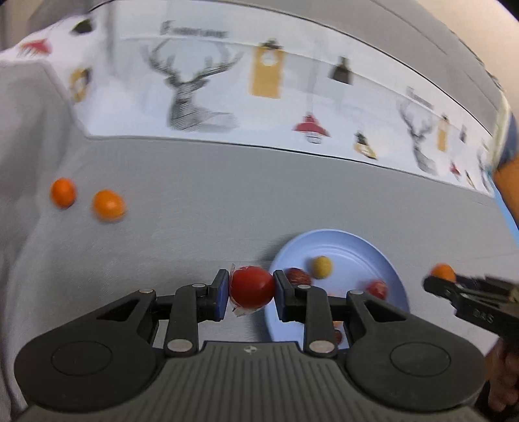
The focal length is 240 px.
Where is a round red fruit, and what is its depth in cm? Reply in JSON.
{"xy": [252, 291], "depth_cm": 13.5}
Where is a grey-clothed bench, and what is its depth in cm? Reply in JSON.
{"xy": [227, 195], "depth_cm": 32.4}
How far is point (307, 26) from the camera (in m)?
0.383
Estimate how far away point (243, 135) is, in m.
0.410
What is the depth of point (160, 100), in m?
0.388
